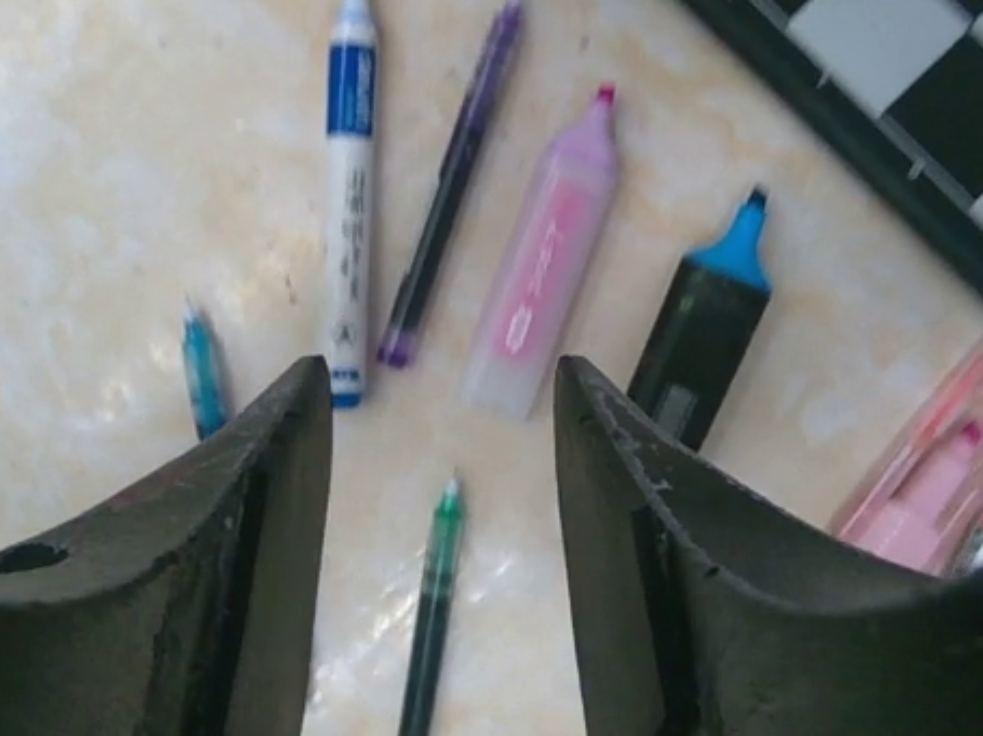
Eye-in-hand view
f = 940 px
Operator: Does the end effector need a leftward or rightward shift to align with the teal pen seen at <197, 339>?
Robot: left
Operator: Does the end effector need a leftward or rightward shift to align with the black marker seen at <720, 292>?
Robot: right
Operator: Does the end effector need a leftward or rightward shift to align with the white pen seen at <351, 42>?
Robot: left
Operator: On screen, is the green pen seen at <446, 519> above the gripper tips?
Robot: nope
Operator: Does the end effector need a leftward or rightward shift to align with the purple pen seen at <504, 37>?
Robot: right
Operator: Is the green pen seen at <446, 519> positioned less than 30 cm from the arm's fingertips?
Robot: yep
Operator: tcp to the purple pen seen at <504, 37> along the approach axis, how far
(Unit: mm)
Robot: 150
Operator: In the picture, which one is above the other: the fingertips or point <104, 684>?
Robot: the fingertips
